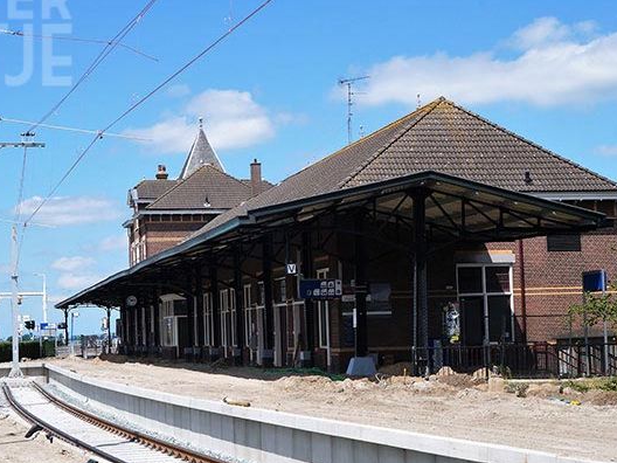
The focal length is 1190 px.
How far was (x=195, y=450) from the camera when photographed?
16592 mm

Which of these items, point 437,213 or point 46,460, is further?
point 437,213

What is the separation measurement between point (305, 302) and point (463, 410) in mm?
14372

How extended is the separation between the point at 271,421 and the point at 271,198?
3285 centimetres

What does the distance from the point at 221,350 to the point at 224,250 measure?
420 inches

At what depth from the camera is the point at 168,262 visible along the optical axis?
140ft

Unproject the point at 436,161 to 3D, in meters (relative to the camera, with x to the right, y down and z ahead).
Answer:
(3.94, -2.15, 36.82)

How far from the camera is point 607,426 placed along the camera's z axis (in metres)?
18.2

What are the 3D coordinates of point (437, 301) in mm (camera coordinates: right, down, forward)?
(3726, 2008, 34464)

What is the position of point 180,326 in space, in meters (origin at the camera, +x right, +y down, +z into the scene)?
(-6.57, 4.89, 60.86)

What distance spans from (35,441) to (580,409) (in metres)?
9.59

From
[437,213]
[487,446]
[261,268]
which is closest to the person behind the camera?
[487,446]

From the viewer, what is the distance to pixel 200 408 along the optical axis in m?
17.1

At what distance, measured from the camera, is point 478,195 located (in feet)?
93.2

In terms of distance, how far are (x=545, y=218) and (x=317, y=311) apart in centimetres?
888

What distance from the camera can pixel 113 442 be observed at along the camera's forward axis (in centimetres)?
1926

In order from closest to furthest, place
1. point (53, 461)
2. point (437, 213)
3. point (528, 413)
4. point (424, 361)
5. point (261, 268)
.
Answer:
point (53, 461), point (528, 413), point (424, 361), point (437, 213), point (261, 268)

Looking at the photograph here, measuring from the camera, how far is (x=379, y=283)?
110 feet

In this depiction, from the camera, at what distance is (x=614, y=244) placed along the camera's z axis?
1519 inches

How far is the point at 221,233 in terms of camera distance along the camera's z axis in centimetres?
3010

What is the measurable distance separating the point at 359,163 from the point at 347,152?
7.20m

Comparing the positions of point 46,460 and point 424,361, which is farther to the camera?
point 424,361
